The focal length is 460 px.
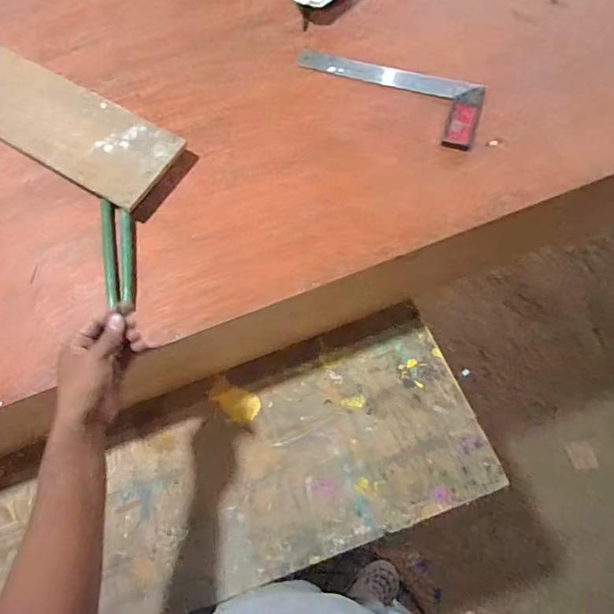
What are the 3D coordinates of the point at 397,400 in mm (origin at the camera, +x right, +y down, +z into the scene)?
(152, 171, 809)

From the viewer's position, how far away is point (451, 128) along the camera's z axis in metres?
0.785

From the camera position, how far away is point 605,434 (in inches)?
67.38

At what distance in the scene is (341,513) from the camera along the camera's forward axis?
2.380 feet

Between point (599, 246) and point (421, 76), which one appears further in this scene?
point (599, 246)

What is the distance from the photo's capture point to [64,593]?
42.4 cm

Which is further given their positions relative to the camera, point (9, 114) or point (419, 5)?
point (419, 5)

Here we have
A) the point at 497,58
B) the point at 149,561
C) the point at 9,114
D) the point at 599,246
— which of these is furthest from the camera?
the point at 599,246

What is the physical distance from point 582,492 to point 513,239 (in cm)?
95.5

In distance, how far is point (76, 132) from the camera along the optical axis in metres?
0.732

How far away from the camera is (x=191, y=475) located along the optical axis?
73.8cm

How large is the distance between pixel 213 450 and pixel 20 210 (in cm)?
49.6

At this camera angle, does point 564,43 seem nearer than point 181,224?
No

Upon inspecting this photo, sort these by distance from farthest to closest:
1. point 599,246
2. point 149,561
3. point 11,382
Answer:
point 599,246, point 149,561, point 11,382

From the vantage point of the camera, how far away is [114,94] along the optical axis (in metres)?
0.797

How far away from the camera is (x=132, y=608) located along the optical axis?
25.17 inches

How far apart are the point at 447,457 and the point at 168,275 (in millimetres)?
545

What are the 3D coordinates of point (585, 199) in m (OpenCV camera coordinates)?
(1.023, -0.374, 1.928)

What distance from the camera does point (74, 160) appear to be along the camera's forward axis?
71.4 centimetres

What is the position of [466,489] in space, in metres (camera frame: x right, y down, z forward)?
(0.258, 0.307, 0.754)

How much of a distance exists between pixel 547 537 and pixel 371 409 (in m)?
1.165

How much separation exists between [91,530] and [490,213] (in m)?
0.676

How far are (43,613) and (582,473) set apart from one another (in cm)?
175.6
